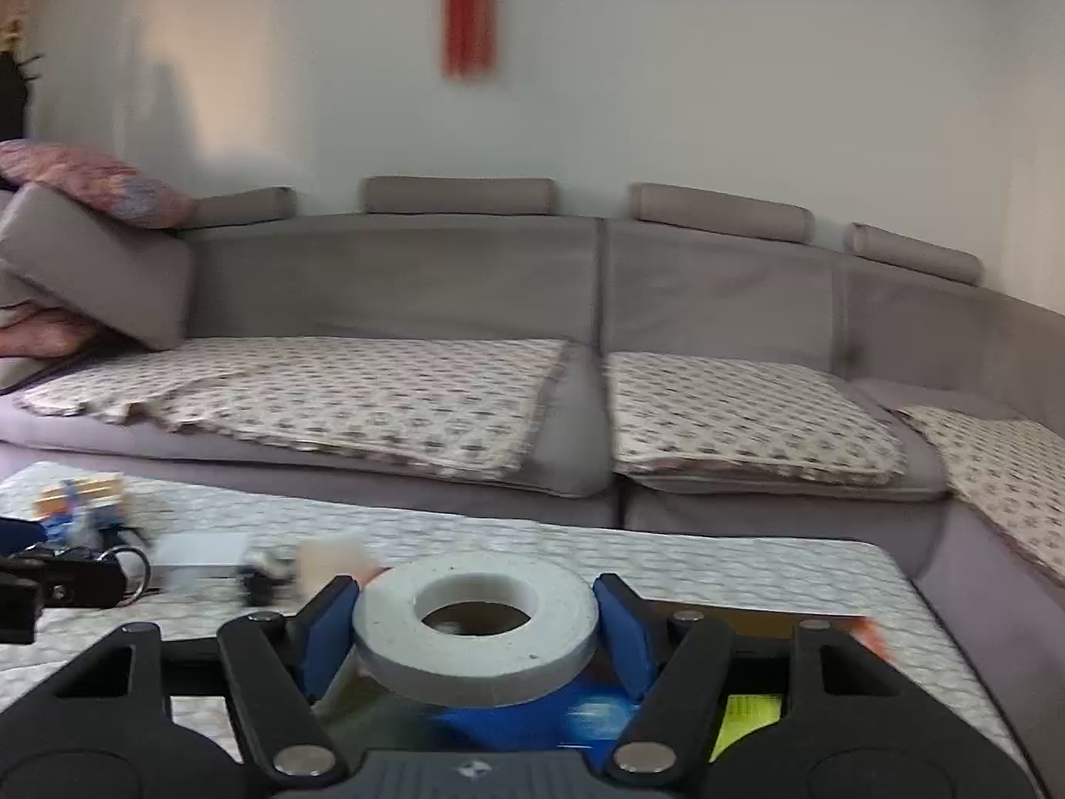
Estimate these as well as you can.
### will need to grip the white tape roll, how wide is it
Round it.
5 cm

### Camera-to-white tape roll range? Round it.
11 cm

